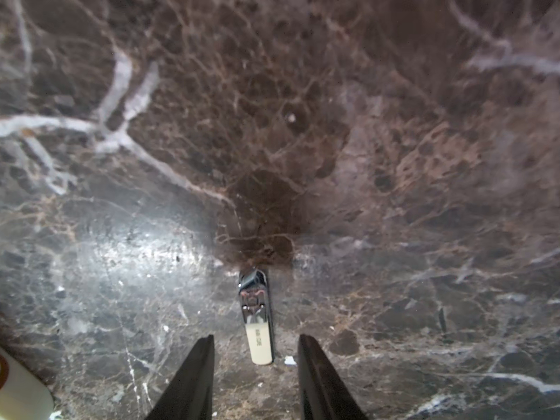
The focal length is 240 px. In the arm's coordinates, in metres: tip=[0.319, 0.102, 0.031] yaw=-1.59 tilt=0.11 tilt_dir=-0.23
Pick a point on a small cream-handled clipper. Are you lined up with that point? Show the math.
Small cream-handled clipper: pixel (256, 320)
Spot straight below the gripper: (253, 330)
Error right in the image ≈ 0.001 m
Error up in the image ≈ 0.006 m
Image right, in the arm's axes = (cos(yaw), sin(yaw)) = (cos(-1.59), sin(-1.59)) = (-0.019, -1.000)
Image up, in the arm's axes = (-sin(yaw), cos(yaw)) = (1.000, -0.019)
Move = error right × image right + error up × image up = 0.001 × (-0.019, -1.000) + 0.006 × (1.000, -0.019) = (0.006, -0.001) m
New position = tip + move = (0.319, 0.102) + (0.006, -0.001) = (0.325, 0.101) m
Distance to move = √(0.006² + (-0.001)²) = 0.006 m
Lined up (within 0.02 m)? 0.006 < 0.02, so yes
